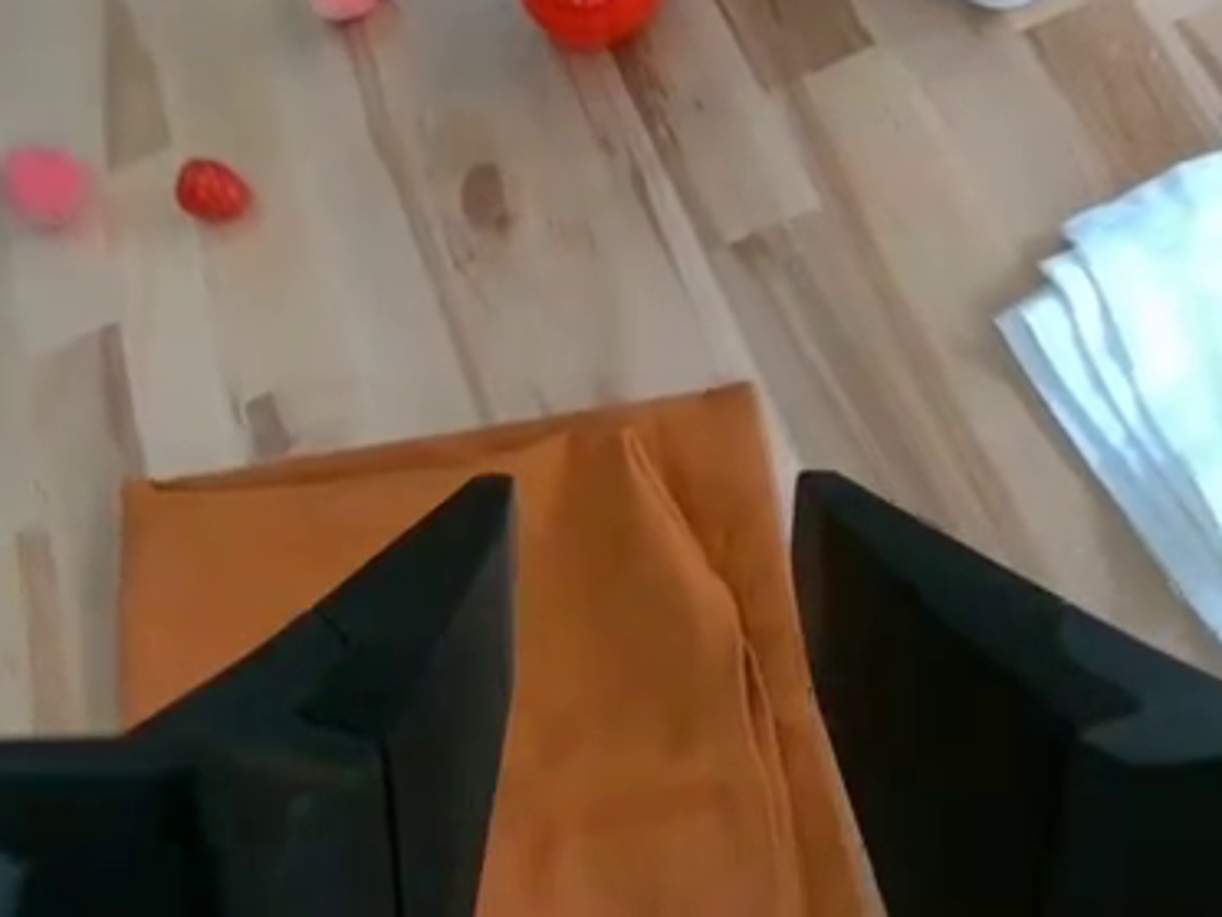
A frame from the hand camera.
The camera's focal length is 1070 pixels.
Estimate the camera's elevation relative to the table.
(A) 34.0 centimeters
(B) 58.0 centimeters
A
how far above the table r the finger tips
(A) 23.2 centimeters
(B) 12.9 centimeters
A
